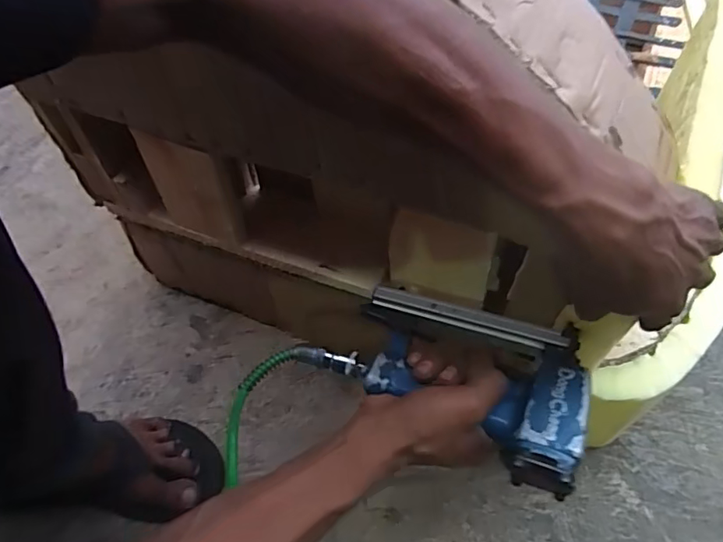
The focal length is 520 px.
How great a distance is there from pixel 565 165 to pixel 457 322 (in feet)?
0.72

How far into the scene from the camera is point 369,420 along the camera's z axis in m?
0.38

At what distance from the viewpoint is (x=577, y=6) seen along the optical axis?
0.33m

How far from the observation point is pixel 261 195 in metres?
0.67

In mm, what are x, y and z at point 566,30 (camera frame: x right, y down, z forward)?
(127, -149, 315)

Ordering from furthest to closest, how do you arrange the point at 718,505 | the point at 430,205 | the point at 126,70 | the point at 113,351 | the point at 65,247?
the point at 65,247 > the point at 113,351 > the point at 718,505 > the point at 126,70 > the point at 430,205

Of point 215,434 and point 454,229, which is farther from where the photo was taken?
point 215,434

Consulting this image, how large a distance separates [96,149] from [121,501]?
1.261 ft

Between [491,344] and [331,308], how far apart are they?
227mm

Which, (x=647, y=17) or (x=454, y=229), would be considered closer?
(x=454, y=229)

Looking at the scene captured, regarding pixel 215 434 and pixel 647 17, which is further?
pixel 647 17

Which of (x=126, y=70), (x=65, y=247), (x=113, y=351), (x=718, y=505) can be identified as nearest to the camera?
(x=126, y=70)

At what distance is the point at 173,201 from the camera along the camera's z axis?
59.8 centimetres

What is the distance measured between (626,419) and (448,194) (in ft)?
1.31

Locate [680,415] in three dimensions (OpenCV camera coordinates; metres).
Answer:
(0.397, 0.180, 0.622)

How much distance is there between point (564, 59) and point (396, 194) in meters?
0.15

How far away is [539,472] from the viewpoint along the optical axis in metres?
0.35

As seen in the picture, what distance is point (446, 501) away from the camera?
1.923 ft

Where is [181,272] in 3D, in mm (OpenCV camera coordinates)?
(-256, 2, 751)

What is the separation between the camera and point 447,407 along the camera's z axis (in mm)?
366

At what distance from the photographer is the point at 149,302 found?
0.77m

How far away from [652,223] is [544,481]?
20.1cm

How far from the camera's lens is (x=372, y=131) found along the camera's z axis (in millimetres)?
275
